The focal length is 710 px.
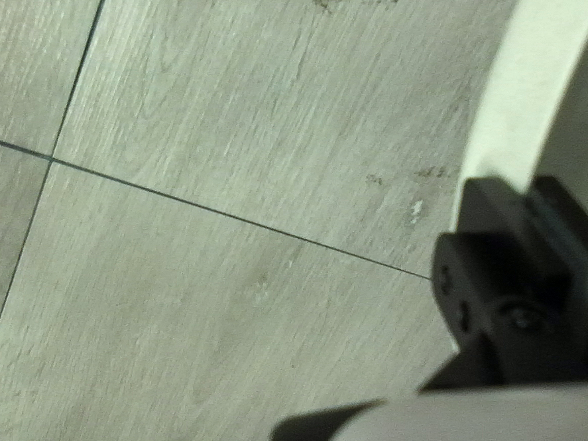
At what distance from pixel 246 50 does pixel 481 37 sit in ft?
0.418

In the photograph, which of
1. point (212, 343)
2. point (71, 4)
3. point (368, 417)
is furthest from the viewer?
point (212, 343)

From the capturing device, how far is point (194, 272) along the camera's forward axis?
430 millimetres

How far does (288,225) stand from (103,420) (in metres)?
0.183

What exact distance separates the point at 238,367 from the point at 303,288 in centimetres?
7.0

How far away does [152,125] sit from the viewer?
1.257ft

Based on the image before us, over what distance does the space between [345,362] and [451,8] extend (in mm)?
234

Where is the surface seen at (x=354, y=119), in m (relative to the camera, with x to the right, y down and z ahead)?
(0.033, -0.056, 0.407)

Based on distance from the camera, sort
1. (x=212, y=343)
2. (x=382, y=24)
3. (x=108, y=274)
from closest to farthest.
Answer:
(x=382, y=24), (x=108, y=274), (x=212, y=343)

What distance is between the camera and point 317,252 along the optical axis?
442mm

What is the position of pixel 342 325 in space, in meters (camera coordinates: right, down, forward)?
(0.031, 0.068, 0.472)

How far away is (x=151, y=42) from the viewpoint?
1.194 feet

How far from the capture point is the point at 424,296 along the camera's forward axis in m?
0.475

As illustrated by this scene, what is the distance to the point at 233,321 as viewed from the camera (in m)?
0.453

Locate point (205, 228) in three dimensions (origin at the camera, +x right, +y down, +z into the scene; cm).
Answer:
(-5.2, 0.5, 41.9)

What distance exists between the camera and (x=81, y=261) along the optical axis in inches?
16.15

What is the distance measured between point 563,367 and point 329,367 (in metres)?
0.382

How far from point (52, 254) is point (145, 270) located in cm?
5.5

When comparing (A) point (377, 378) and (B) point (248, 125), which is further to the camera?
(A) point (377, 378)

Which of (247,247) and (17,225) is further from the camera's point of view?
(247,247)

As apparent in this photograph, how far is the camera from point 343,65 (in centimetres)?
39.0

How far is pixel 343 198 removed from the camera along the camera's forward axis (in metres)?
0.429
